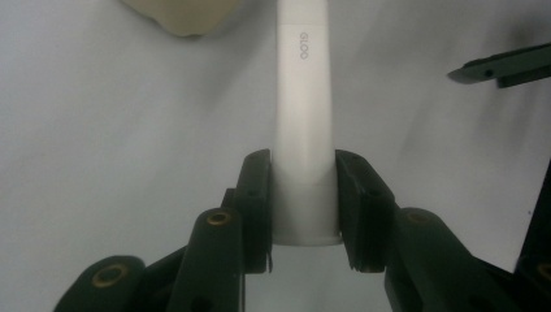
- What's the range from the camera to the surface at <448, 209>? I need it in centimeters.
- 17.0 cm.
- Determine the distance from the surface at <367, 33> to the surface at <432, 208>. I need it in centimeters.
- 12.4 cm.
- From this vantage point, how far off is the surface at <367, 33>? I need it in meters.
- 0.195 m.
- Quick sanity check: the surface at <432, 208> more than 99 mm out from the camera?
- Yes.
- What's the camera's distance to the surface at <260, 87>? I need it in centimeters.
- 17.2 cm.
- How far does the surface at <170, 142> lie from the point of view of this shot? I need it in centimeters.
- 15.6 cm.
